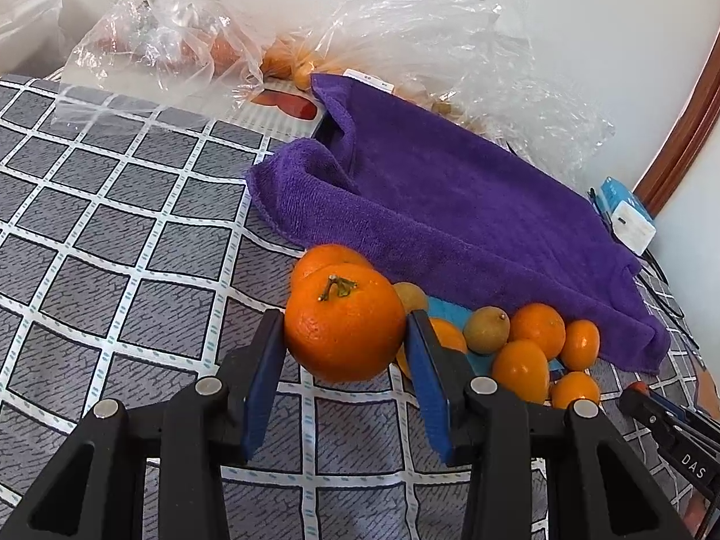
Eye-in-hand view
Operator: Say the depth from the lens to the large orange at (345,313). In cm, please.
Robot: 10.1 cm, roughly.
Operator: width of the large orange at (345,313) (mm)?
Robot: Probably around 37 mm.
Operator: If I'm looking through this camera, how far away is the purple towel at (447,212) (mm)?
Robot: Roughly 270 mm from the viewpoint.
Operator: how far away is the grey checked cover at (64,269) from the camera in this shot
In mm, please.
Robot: Estimated at 124 mm.
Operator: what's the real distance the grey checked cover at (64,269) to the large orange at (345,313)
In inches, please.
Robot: The distance is about 5.2 in.
